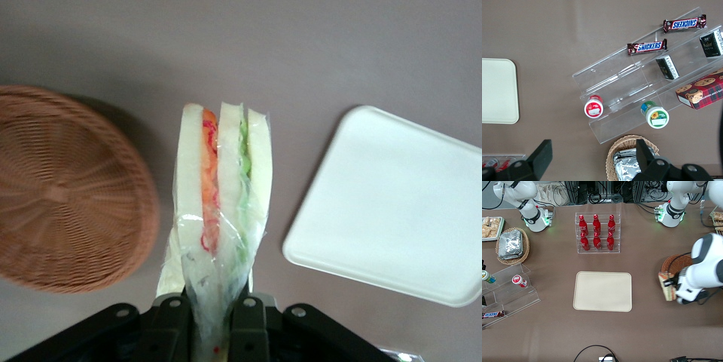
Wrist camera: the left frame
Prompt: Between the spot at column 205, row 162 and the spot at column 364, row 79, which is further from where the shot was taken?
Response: spot at column 364, row 79

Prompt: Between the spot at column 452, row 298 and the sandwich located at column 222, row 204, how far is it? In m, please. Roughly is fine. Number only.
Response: 0.61

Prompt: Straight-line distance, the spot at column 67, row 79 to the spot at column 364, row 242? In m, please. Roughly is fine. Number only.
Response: 0.50

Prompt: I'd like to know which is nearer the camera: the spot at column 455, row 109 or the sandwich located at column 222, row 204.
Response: sandwich located at column 222, row 204

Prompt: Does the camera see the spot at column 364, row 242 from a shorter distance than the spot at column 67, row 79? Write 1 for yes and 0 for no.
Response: 0

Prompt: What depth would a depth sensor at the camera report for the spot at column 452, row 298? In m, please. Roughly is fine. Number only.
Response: 0.54

